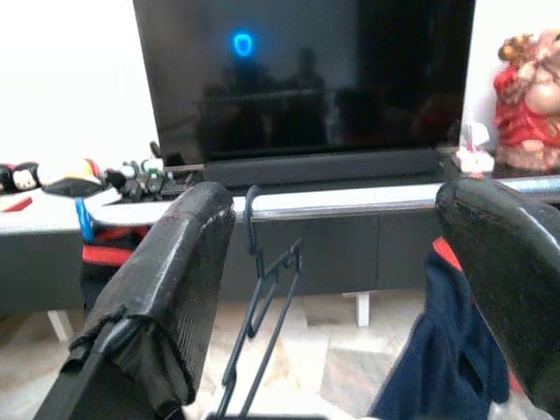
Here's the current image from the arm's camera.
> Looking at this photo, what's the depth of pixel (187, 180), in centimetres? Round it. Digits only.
120
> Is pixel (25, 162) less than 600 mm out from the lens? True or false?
False
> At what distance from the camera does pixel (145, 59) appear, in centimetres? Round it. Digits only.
111
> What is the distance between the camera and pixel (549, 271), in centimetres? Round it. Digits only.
6
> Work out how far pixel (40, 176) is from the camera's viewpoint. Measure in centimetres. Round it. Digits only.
127
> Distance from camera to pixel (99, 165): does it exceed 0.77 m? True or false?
True
